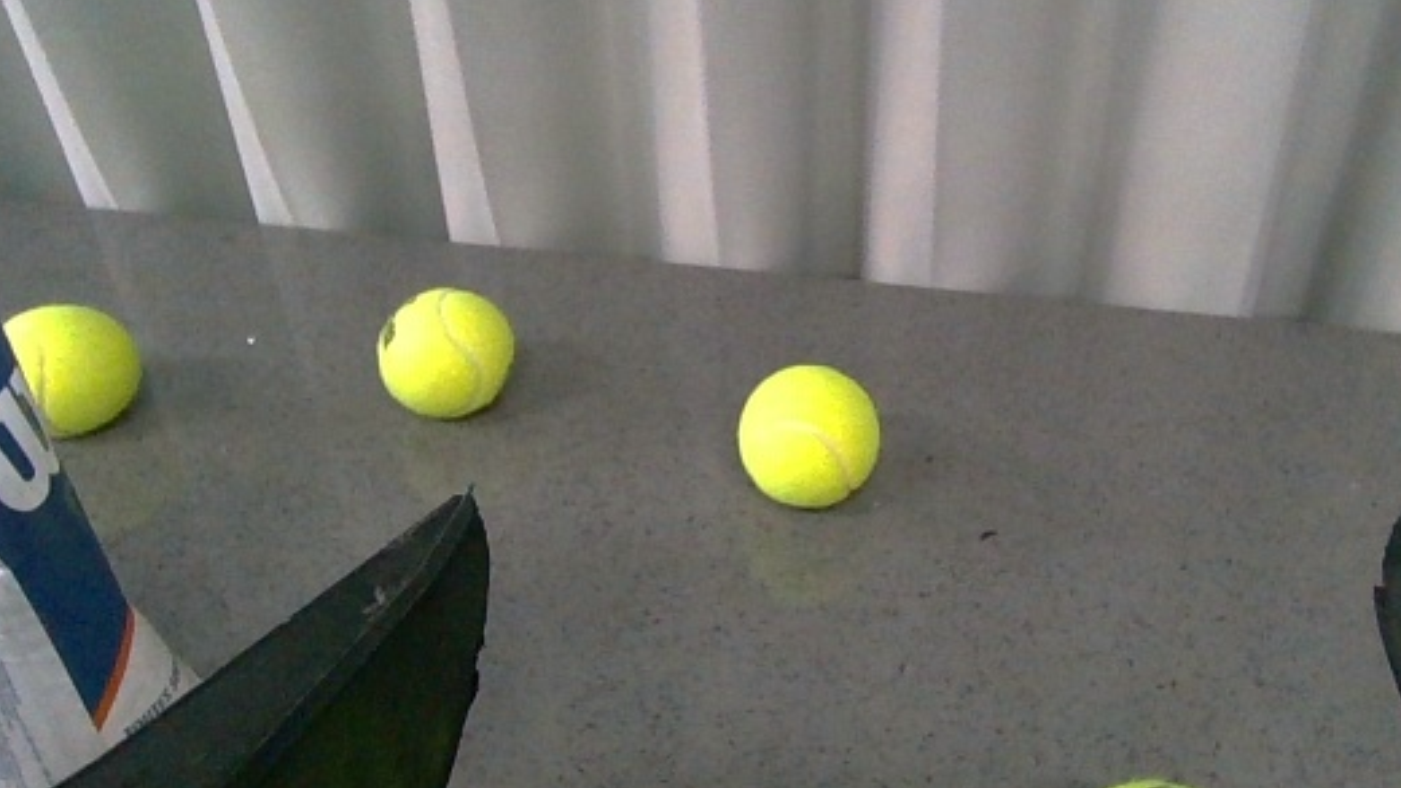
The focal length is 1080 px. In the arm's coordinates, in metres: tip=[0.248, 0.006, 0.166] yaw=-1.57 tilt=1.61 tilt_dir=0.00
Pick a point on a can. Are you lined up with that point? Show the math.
Can: at (36, 552)
Going straight down, the gripper lands: below the image
Error right in the image ≈ -0.213 m
Error up in the image ≈ 0.129 m
Image right, in the arm's axes = (cos(yaw), sin(yaw)) = (cos(-1.57), sin(-1.57)) = (0.001, -1.000)
Image up, in the arm's axes = (-sin(yaw), cos(yaw)) = (1.000, 0.001)
Move = error right × image right + error up × image up = -0.213 × (0.001, -1.000) + 0.129 × (1.000, 0.001) = (0.129, 0.213) m
Target = tip + move = (0.248, 0.006) + (0.129, 0.213) = (0.377, 0.219) m
Length of the move = √(0.129² + 0.213²) = 0.249 m
Lined up (within 0.02 m)? 0.249 ≥ 0.02, so no
